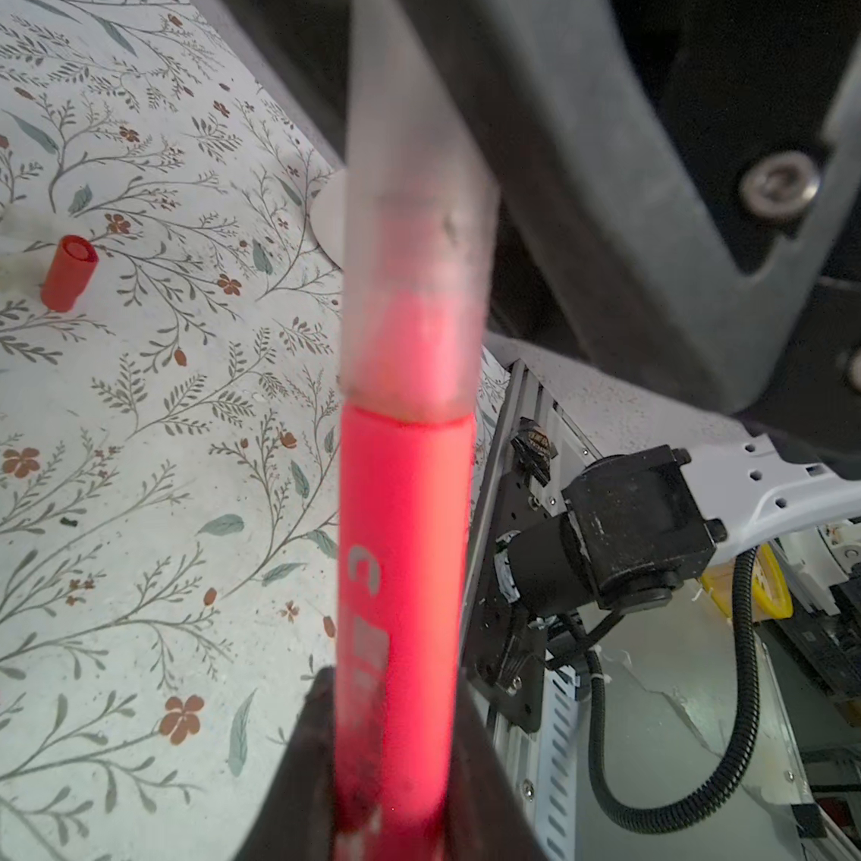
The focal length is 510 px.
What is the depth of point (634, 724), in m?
0.436
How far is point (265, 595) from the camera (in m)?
0.269
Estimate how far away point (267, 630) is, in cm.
26.1
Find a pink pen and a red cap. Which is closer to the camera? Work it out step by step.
Pink pen: at (406, 657), depth ≈ 5.9 cm
Red cap: at (73, 265), depth ≈ 24.8 cm
Compare the depths: 5.9 < 24.8
Closer to the camera: pink pen
